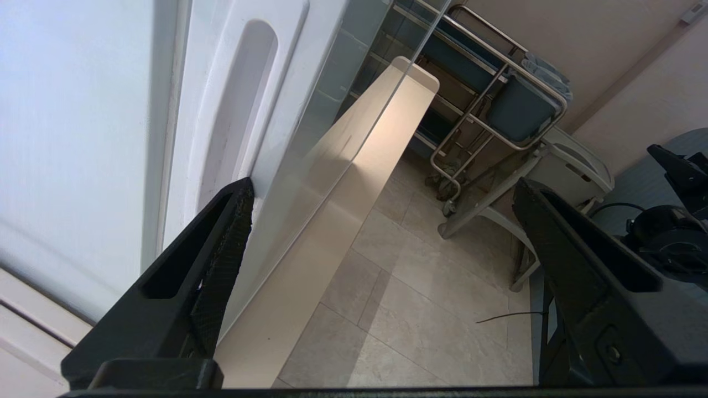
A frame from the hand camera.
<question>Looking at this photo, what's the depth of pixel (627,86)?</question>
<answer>That's 1.654 metres.</answer>
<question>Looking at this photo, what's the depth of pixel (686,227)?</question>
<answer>That's 0.502 metres.</answer>
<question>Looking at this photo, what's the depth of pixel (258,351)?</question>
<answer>That's 0.336 metres.</answer>
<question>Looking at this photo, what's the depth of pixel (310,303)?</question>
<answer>That's 0.389 metres.</answer>
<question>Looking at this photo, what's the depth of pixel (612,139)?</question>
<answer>That's 1.787 metres.</answer>
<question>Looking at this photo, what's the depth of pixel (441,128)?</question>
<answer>That's 1.961 metres.</answer>
